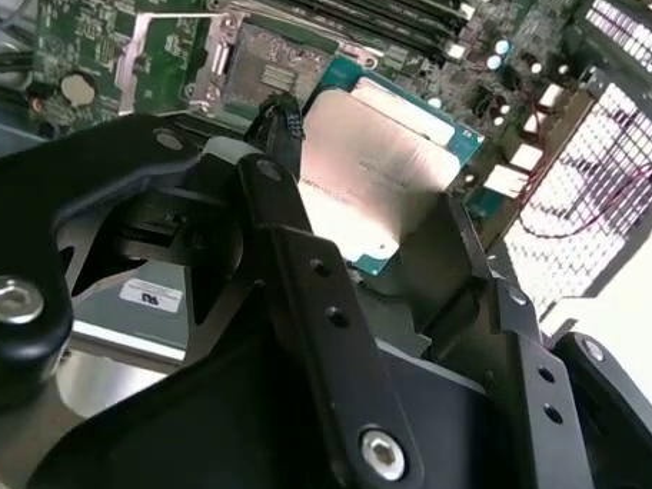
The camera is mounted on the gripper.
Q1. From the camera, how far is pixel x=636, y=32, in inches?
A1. ~9.8 in

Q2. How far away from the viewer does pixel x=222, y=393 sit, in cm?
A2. ~7.1 cm

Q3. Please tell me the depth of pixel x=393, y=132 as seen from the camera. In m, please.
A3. ~0.147 m

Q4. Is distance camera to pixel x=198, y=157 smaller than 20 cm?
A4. yes

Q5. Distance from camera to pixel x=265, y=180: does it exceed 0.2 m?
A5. no

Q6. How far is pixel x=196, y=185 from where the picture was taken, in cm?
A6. ~10.8 cm

